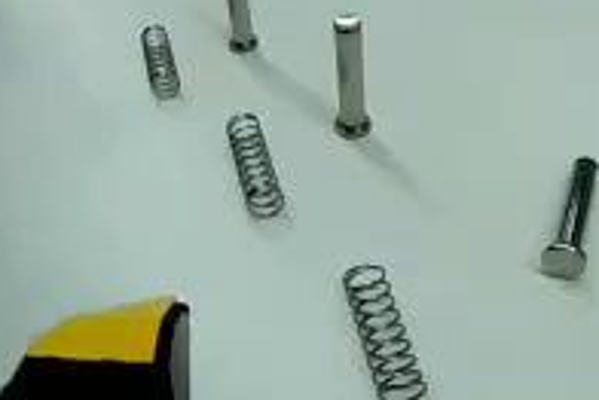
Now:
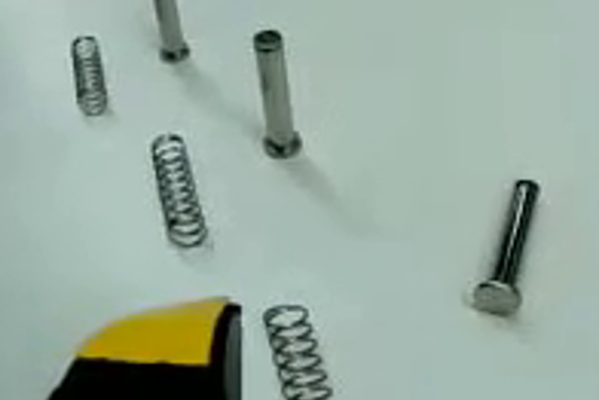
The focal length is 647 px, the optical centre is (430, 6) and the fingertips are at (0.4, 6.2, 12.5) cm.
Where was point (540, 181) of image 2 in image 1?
[598, 160]
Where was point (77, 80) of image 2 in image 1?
[149, 66]
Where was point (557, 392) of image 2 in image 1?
out of view
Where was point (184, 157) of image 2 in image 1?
[260, 134]
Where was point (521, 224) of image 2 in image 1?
[582, 197]
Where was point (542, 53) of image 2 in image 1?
[592, 50]
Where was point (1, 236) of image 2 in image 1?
[71, 208]
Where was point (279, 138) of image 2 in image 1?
[350, 120]
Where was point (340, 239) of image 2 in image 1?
[410, 212]
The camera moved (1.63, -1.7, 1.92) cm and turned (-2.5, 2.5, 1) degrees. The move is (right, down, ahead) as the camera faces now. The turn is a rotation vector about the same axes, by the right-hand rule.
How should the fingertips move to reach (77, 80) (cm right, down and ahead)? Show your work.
Match in image 1: (149, 66)
Lens distortion: too large to triangulate
Depth by eye: about 28.4 cm
Right of the camera: about -17.4 cm
Down from the camera: about 3.7 cm
Offset = (right, down, depth) - fingertips = (-17.4, 3.7, 28.4) - (0.4, 6.2, 12.5) = (-17.8, -2.5, 15.9) cm
Would closing now pinch that exact spot? no
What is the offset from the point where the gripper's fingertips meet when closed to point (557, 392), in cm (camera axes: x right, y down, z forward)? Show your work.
Match in image 1: out of view, so can't triangulate
Depth by eye: about 17.9 cm
Right of the camera: about 4.1 cm
Down from the camera: about 12.4 cm
Offset = (right, down, depth) - fingertips = (4.1, 12.4, 17.9) - (0.4, 6.2, 12.5) = (3.7, 6.2, 5.4) cm
Would closing now pinch that exact spot? no
